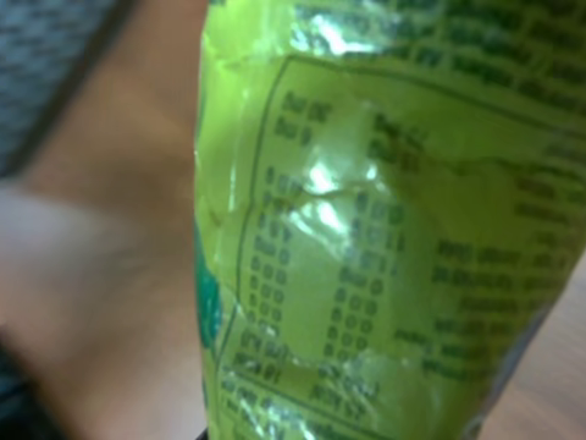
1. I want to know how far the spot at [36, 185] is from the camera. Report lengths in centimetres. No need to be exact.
55 centimetres
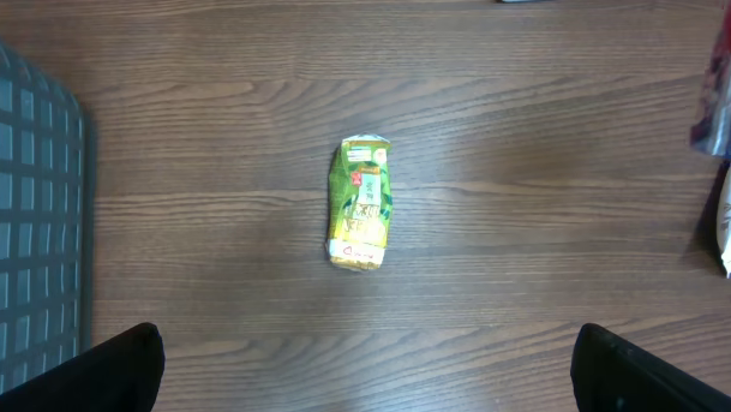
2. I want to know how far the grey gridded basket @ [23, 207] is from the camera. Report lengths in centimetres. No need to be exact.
31 centimetres
